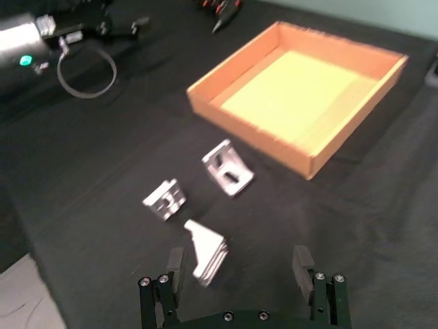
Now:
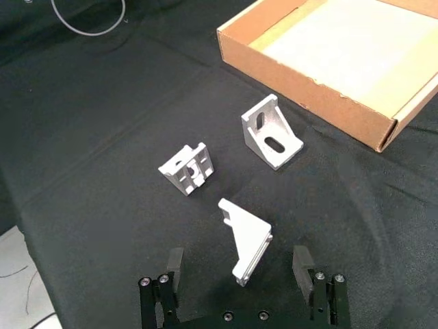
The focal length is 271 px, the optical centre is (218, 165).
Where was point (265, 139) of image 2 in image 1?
[225, 174]
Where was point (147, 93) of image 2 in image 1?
[134, 140]
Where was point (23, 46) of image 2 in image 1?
[32, 104]
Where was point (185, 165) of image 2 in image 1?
[161, 197]
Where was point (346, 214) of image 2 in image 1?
[284, 228]
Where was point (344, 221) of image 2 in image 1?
[282, 232]
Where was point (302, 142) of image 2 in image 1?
[252, 175]
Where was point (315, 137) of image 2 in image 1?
[262, 170]
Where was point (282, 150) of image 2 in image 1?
[237, 181]
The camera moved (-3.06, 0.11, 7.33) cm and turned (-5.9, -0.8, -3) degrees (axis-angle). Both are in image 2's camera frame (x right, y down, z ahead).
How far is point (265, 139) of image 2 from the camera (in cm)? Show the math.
Match in image 1: (225, 174)
Lens distortion: small
Without the rotation = (225, 174) rotated by (5.9, 0.8, 3) degrees = (229, 147)
Shift in x = 229 - 265 = -36 px
Pixels from centre = 229 - 218 = 11 px
Depth = (focal length · move right - pixels from centre · move ahead) / shift = (271 · (-3.06) - 11 · 7.33) / (-36) = (-829.26 - 80.63) / (-36) = -909.89 / (-36) = 25.3 cm
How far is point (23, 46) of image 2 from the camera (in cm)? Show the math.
Match in image 1: (32, 104)
Lens distortion: small
Without the rotation = (32, 104) rotated by (5.9, 0.8, 3) degrees = (36, 65)
Shift in y = 65 - 46 = 19 px
Pixels from centre = 65 - 165 = -100 px
Depth = (focal length · move down - pixels from centre · move ahead) / shift = (271 · 0.11 - (-100) · 7.33) / 19 = (29.81 - (-733)) / 19 = 762.81 / 19 = 40.1 cm
